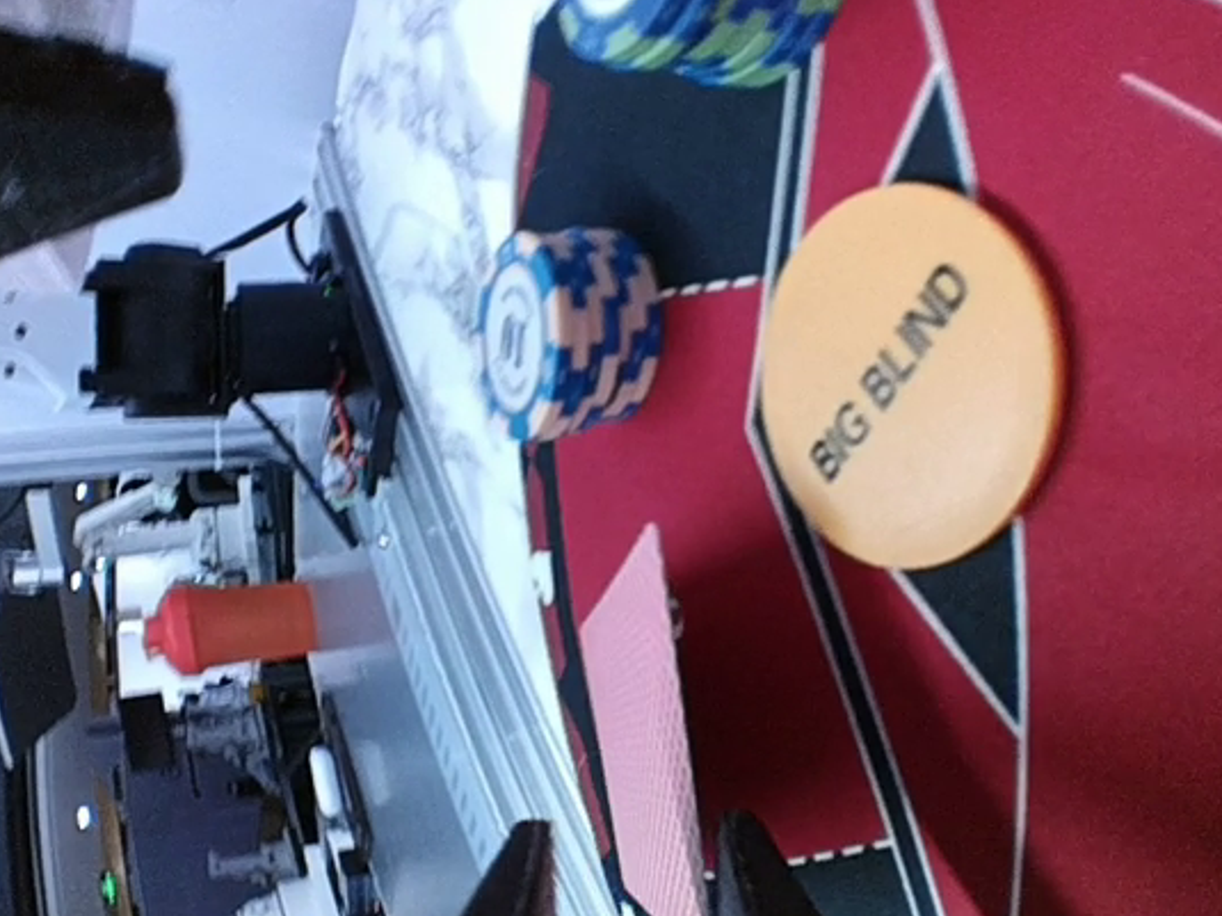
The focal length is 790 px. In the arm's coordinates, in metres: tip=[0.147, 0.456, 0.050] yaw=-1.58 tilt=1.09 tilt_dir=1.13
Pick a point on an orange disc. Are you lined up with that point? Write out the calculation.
Orange disc: pixel (912, 343)
Going straight down, the gripper lands at: (835, 778)
Gap right in the picture ≈ 0.015 m
Gap up in the picture ≈ 0.064 m
Picture right, in the arm's axes = (cos(yaw), sin(yaw)) = (cos(-1.58), sin(-1.58)) = (-0.009, -1.000)
Picture up, in the arm's axes = (-sin(yaw), cos(yaw)) = (1.000, -0.009)
Move = gap right * picture right + gap up * picture up = 0.015 * (-0.009, -1.000) + 0.064 * (1.000, -0.009) = (0.064, -0.016) m
Goal = tip + move = (0.147, 0.456) + (0.064, -0.016) = (0.211, 0.440) m
Distance to move = sqrt(0.064^2 + (-0.016)^2) = 0.066 m
Lined up (within 0.02 m)? 0.066 >= 0.02, so no
